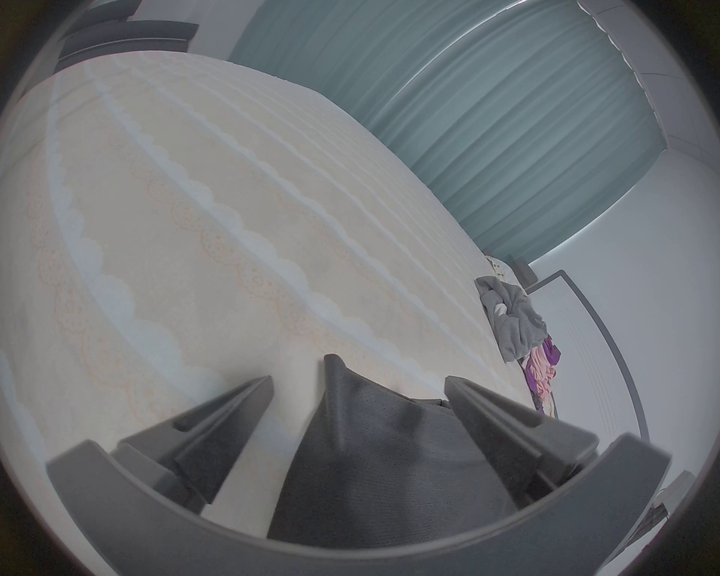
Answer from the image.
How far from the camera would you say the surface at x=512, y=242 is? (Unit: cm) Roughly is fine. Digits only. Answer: 132
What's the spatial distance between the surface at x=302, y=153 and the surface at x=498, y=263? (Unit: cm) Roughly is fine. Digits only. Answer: 133
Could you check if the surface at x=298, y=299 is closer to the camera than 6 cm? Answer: No
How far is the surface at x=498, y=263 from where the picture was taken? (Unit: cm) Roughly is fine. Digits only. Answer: 110
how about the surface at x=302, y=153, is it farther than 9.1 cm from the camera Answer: Yes
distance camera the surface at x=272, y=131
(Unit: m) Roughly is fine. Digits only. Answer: 0.20
